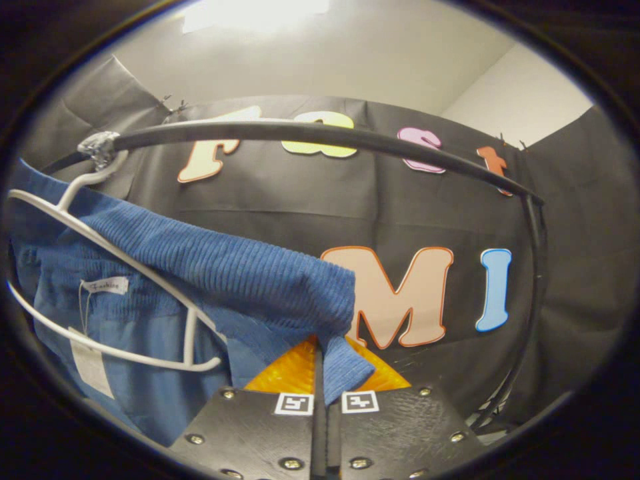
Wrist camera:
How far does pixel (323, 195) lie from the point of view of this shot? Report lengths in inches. Around 21.2in.
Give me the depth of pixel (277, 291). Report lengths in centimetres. It's roughly 12.6cm from the lens.
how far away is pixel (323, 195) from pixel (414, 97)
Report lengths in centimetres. Approximately 202.2cm.
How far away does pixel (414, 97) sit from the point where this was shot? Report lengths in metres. It's roughly 1.527m from the lens.
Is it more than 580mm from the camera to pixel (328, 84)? Yep.
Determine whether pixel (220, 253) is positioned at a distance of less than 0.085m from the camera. Nope.
